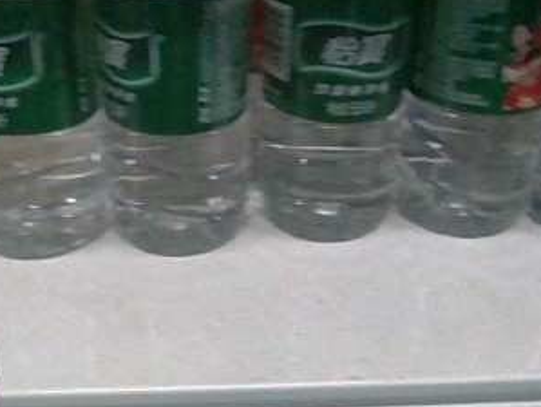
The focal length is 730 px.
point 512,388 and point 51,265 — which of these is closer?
point 512,388

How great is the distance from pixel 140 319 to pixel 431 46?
162 mm

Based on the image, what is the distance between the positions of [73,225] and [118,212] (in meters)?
0.020

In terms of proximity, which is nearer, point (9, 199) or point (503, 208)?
point (9, 199)

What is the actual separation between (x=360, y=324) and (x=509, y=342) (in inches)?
2.18

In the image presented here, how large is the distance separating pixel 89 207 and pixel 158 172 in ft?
0.134

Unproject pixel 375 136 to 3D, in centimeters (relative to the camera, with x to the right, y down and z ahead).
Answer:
(4.3, -2.8, 31.0)

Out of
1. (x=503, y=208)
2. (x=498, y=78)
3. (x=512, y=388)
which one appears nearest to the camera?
(x=512, y=388)

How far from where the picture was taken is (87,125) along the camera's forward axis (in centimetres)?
30.0

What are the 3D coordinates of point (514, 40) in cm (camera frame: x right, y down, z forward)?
(9.5, -6.4, 29.2)

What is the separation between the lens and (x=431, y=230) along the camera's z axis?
0.348 metres

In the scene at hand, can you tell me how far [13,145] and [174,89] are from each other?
7.0cm

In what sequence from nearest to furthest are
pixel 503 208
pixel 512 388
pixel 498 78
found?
pixel 512 388
pixel 498 78
pixel 503 208

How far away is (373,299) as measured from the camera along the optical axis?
302 millimetres

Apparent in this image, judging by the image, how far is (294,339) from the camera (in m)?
0.279

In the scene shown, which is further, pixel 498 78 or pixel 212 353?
pixel 498 78

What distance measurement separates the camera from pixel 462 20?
29.3 centimetres

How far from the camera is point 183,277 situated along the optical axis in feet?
1.018

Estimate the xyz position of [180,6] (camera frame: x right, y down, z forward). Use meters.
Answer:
(-0.033, -0.072, 0.264)

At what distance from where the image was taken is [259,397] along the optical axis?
257mm

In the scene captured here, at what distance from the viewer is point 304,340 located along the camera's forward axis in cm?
27.8

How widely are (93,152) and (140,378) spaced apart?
102 millimetres

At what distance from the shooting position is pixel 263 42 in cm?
30.5
